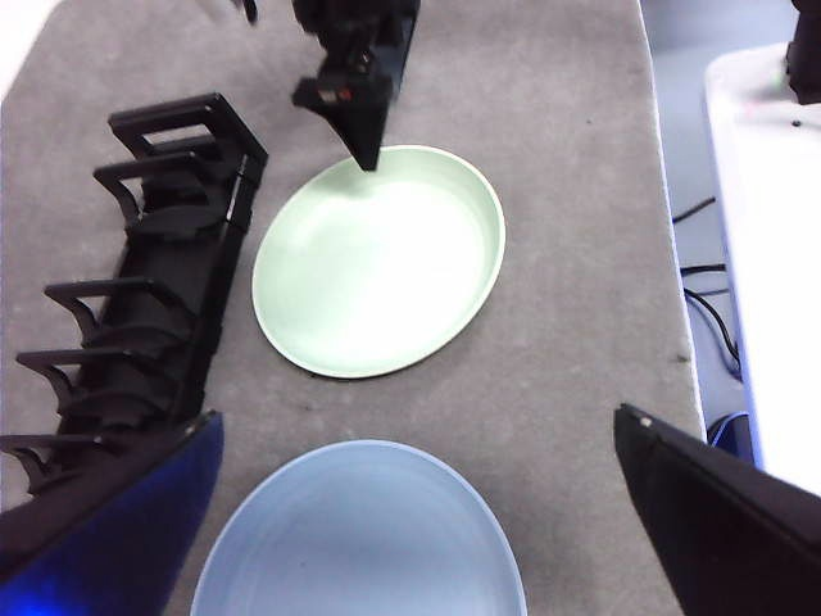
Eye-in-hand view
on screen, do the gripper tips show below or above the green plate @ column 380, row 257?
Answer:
below
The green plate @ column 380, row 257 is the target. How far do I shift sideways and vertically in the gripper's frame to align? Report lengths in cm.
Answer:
3.1 to the left, then 5.0 down
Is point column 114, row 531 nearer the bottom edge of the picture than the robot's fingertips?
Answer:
yes
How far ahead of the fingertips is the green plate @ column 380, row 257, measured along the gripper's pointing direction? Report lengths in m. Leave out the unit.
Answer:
0.325
